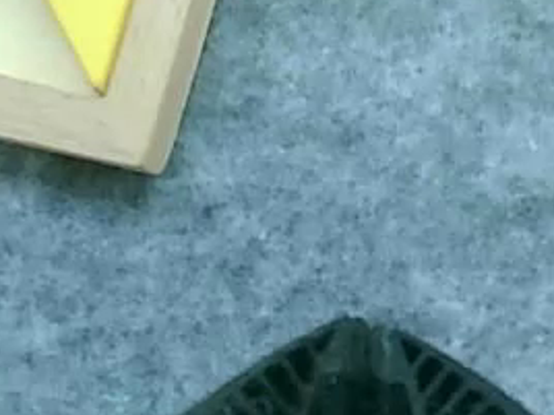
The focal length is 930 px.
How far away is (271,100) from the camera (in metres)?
0.151

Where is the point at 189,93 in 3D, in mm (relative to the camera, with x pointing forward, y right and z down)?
(155, -14, -18)

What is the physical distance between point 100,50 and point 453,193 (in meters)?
0.059

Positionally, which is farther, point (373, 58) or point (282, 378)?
point (373, 58)

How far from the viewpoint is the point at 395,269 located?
14.1 centimetres

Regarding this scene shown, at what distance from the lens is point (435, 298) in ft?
0.455

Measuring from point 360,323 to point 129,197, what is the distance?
4.5 centimetres

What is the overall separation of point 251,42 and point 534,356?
2.64 inches

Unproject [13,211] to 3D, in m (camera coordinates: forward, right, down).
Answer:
(0.161, -0.042, 0.000)

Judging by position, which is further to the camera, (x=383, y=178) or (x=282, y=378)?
(x=383, y=178)

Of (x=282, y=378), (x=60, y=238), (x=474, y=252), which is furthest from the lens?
(x=60, y=238)

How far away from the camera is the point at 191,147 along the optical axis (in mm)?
154

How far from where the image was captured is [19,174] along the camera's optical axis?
162 millimetres

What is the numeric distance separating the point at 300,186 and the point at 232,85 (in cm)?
2.0

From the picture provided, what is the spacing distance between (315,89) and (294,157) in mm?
11

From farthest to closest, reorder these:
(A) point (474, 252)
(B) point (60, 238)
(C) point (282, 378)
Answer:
1. (B) point (60, 238)
2. (A) point (474, 252)
3. (C) point (282, 378)

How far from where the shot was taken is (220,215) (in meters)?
0.151

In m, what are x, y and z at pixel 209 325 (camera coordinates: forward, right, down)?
(0.149, -0.010, 0.018)

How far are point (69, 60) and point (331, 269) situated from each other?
0.056m

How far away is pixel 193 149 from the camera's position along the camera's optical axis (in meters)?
0.154

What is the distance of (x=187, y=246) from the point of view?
0.498ft

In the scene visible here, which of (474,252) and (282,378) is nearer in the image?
(282,378)

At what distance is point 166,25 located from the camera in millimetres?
148
